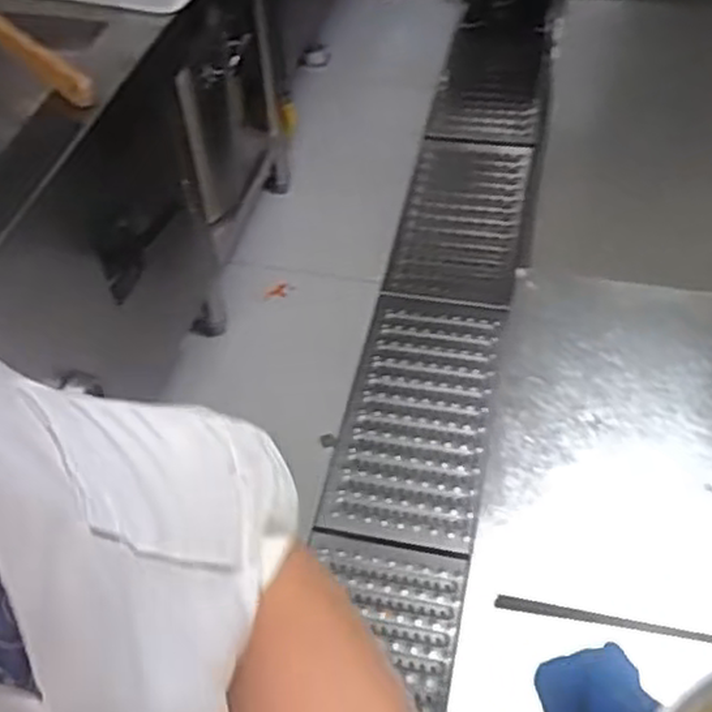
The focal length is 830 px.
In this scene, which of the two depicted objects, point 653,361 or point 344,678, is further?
point 653,361

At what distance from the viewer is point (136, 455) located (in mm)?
290

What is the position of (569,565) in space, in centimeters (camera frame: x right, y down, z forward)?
(15.4, 15.1, 60.9)

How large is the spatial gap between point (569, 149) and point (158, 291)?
126.2cm

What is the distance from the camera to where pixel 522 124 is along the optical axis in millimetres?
2366

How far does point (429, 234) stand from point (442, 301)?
245mm

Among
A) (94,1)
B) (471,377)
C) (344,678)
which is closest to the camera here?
(344,678)

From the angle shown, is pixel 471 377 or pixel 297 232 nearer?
pixel 471 377

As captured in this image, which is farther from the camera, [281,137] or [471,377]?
[281,137]

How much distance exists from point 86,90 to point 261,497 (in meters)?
0.817

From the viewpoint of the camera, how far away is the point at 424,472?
1648mm

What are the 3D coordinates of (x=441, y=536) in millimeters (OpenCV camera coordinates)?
(156, 327, 1529)

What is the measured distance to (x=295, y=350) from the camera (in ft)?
6.490

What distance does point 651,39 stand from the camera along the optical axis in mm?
1682

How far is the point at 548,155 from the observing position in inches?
83.59

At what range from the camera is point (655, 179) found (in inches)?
73.29

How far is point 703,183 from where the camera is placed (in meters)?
1.756

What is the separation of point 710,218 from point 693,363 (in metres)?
1.202

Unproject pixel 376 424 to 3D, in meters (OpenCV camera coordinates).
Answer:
(0.042, 0.139, 1.714)

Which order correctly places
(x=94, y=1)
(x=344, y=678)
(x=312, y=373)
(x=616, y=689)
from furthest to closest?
(x=312, y=373), (x=94, y=1), (x=616, y=689), (x=344, y=678)

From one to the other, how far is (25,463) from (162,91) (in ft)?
3.333

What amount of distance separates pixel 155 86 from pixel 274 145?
1.067 meters

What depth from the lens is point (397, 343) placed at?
185.5cm
